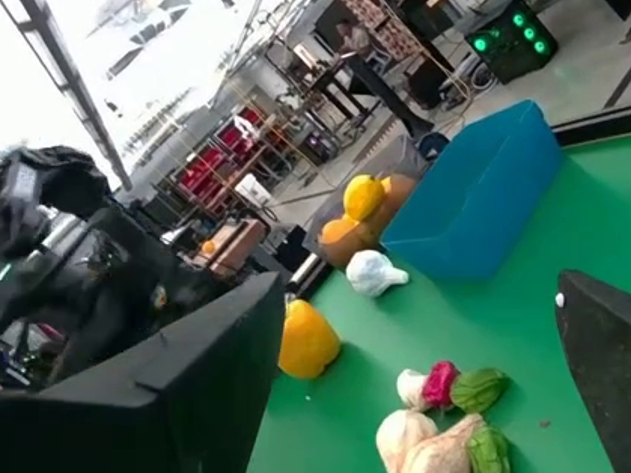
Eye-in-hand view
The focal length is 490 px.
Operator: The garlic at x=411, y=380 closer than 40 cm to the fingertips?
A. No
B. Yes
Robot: B
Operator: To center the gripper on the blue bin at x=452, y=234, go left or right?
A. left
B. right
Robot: B
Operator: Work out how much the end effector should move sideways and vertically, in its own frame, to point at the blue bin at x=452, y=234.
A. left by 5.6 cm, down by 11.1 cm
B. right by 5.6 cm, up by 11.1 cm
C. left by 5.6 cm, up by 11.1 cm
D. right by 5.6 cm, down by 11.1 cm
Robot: D
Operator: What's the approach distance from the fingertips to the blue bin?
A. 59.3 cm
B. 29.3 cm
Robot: B
